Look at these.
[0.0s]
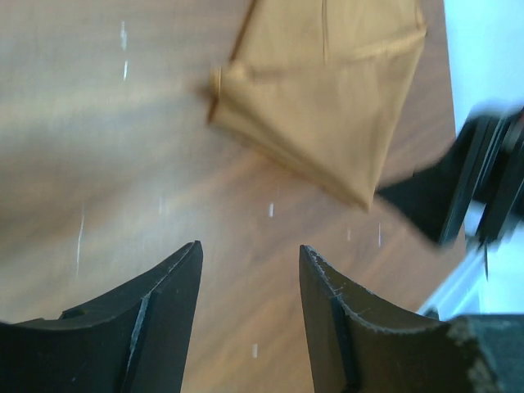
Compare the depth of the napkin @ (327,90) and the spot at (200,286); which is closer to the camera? spot at (200,286)
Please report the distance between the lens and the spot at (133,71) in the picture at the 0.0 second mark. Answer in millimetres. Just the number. 220
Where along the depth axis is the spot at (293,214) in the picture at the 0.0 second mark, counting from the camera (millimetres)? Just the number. 322
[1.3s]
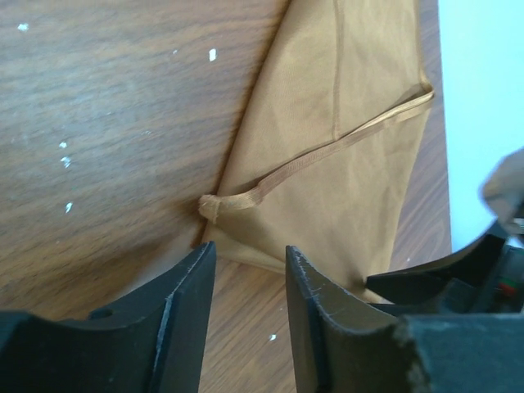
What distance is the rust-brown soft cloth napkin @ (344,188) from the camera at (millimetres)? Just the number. 280
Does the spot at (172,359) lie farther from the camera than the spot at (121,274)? no
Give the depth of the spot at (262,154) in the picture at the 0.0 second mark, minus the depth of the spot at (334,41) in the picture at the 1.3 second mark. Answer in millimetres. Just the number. 62
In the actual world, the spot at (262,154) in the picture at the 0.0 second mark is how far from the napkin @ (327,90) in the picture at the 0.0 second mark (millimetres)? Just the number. 105
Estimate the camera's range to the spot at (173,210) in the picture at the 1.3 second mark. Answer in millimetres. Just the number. 171
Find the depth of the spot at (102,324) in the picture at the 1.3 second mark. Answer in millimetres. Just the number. 60
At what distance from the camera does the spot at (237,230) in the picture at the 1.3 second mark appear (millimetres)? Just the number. 189
